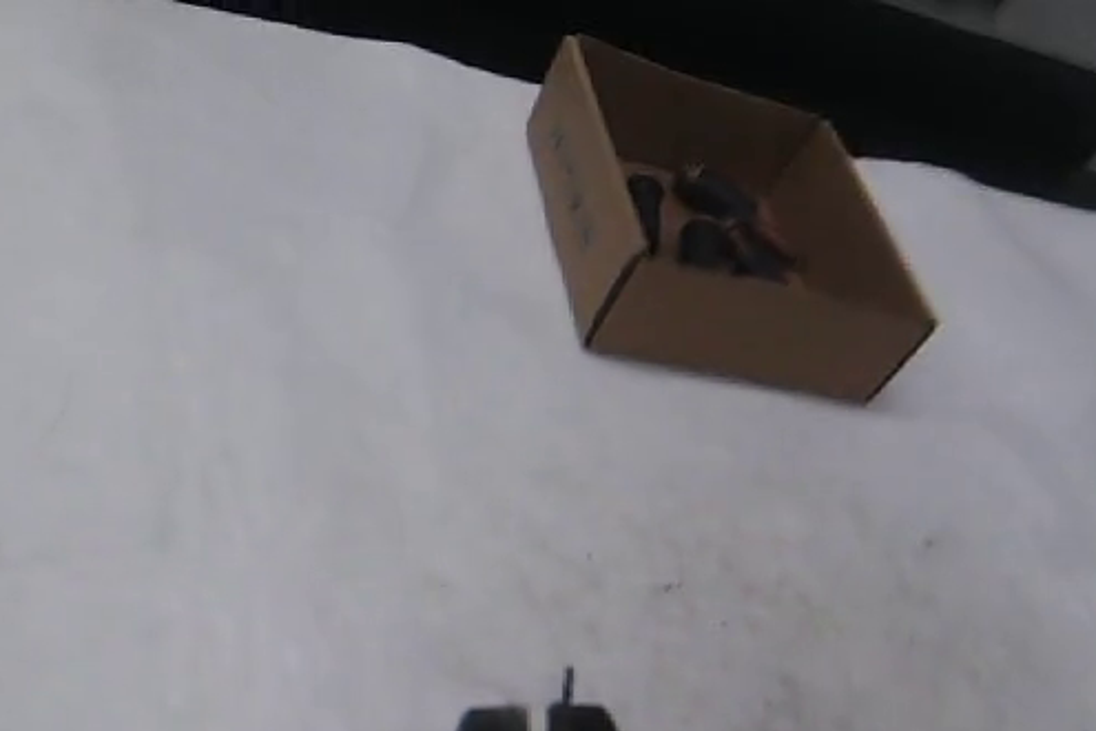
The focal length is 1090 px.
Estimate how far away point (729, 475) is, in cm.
42.1
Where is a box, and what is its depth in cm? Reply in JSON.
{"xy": [749, 344], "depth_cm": 44.5}
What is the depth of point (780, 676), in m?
0.363
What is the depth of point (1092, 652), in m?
0.443
